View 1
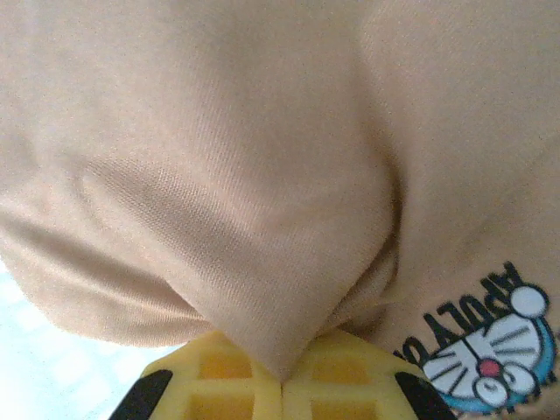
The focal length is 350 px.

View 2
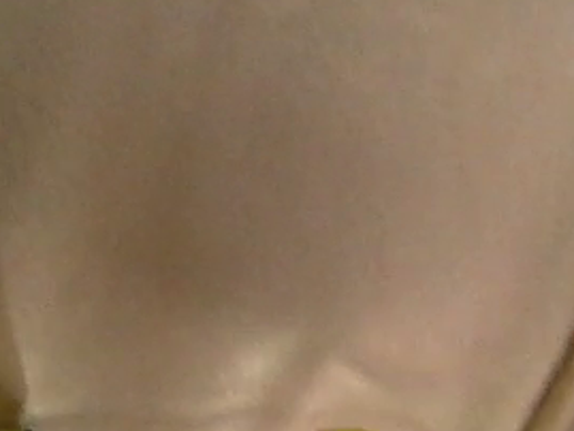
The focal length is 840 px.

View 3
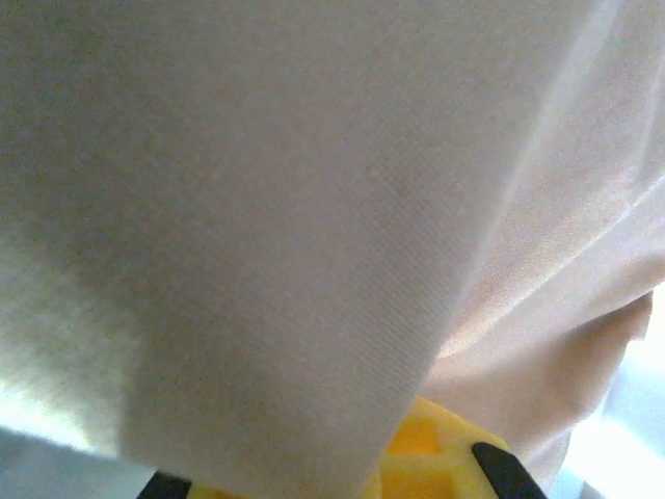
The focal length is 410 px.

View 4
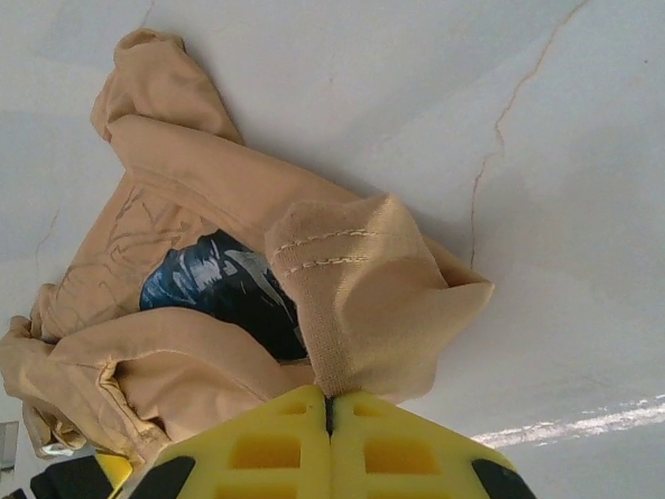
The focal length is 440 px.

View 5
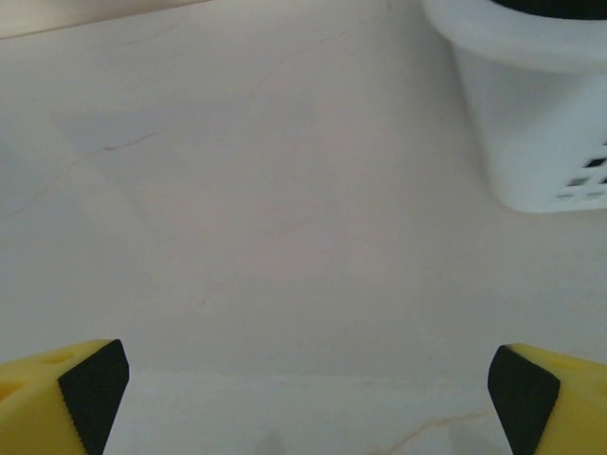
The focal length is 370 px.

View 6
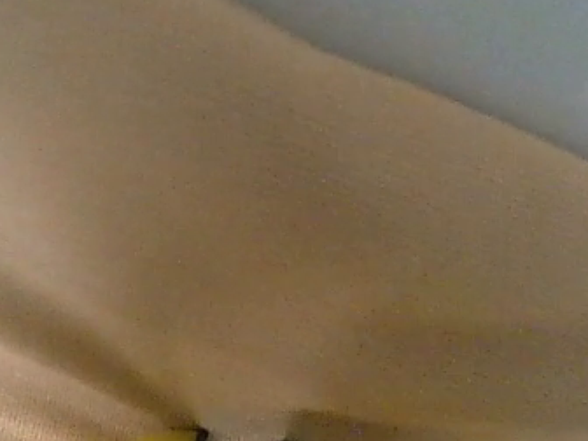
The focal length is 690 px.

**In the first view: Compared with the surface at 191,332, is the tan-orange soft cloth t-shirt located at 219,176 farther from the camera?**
no

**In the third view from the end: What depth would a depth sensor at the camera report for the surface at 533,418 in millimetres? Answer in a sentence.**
From where the picture was taken, the surface at 533,418 is about 218 millimeters away.

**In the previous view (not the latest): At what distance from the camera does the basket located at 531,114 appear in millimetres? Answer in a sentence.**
From the look of it, the basket located at 531,114 is 116 millimeters from the camera.

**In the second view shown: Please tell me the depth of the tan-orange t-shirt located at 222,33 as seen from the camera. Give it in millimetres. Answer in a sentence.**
The distance between the camera and the tan-orange t-shirt located at 222,33 comes out to 80 millimeters.

